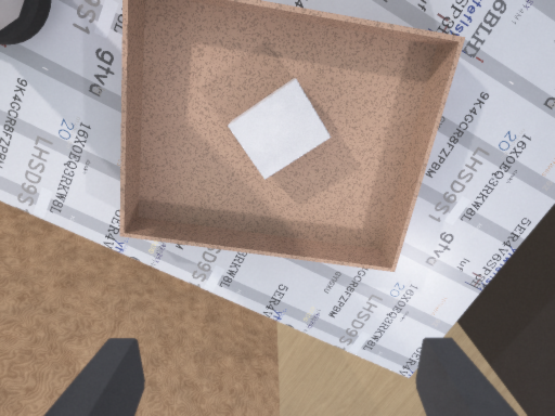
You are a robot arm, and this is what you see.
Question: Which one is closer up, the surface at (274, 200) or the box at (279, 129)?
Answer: The box at (279, 129).

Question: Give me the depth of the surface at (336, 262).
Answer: 337 mm.

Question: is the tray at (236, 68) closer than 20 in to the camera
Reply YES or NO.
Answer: YES.

